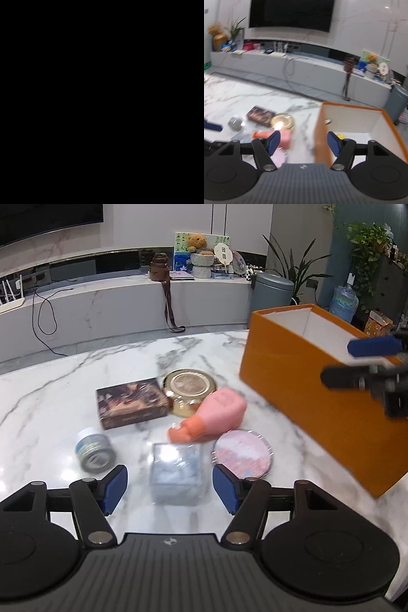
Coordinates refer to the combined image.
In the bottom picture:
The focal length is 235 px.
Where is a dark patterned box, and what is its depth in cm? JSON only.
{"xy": [133, 403], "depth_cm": 29.0}
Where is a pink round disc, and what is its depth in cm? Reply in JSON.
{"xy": [243, 453], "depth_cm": 25.0}
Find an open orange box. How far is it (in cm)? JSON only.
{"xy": [326, 405], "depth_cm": 24.5}
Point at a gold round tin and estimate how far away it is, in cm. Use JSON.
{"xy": [189, 386], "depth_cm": 30.8}
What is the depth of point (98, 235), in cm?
103.8
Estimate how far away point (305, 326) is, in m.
0.406
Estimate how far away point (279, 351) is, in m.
0.277
